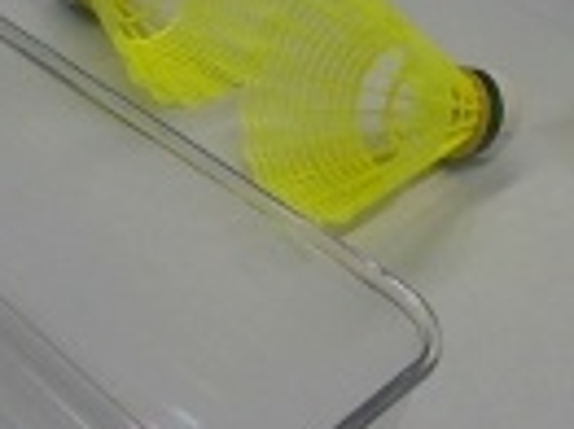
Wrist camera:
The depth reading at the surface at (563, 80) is 35.1 centimetres.
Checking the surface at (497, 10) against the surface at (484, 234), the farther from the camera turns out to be the surface at (497, 10).
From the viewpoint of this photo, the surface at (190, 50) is 30.1 centimetres away.
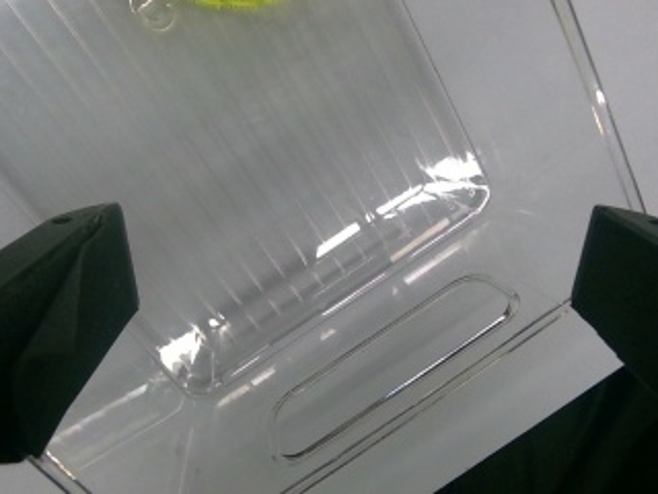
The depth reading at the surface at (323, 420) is 20.3 centimetres.
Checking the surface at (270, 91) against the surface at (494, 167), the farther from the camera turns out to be the surface at (494, 167).
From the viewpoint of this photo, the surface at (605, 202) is 20.3 centimetres away.
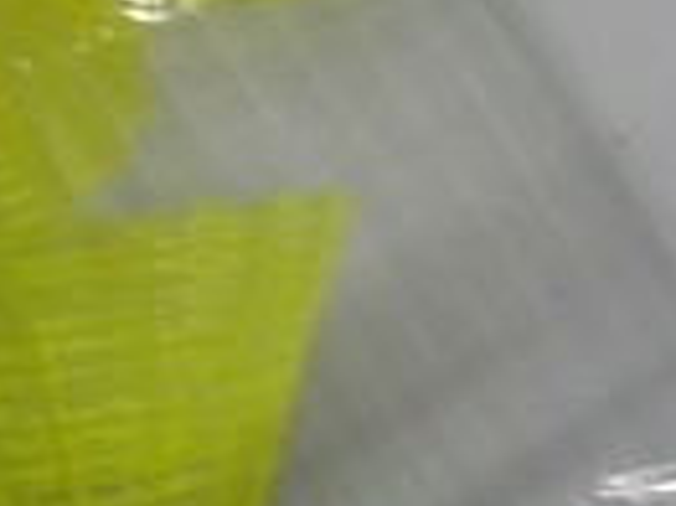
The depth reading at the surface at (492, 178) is 18.7 centimetres.
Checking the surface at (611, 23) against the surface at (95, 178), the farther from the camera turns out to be the surface at (611, 23).
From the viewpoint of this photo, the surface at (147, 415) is 13.4 centimetres away.
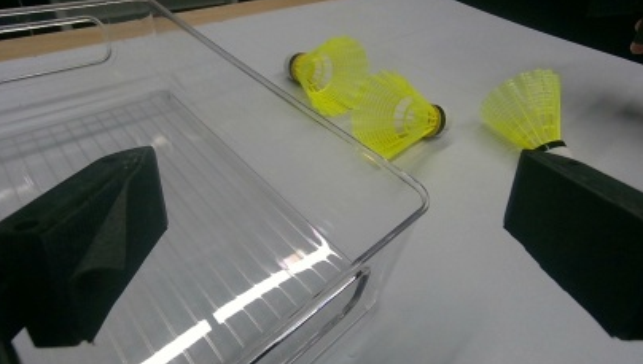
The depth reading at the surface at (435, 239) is 21.8 centimetres.
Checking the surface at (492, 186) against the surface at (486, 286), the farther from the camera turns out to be the surface at (492, 186).
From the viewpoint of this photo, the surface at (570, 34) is 57.9 centimetres away.
